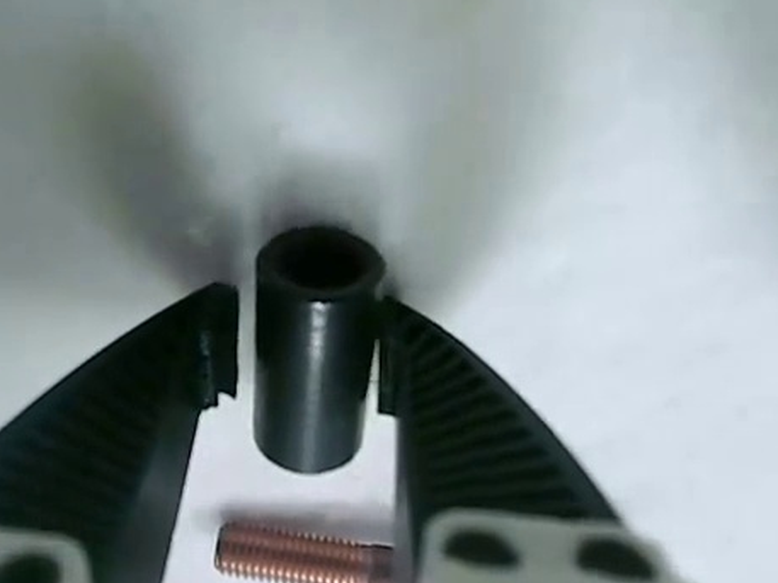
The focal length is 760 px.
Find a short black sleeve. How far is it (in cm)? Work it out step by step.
Pixel: (317, 391)
Edges: (298, 473), (324, 227)
Size in pixels = √((324 - 298)² + (473 - 227)²) = 247 px
Physical size ≈ 4.4 cm
Depth = focal length · physical size / size in pixels = 760 · 4.4 / 247 = 13.5 cm
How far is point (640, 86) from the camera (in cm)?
12.4
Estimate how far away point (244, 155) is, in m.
0.137
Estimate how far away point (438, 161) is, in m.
0.134
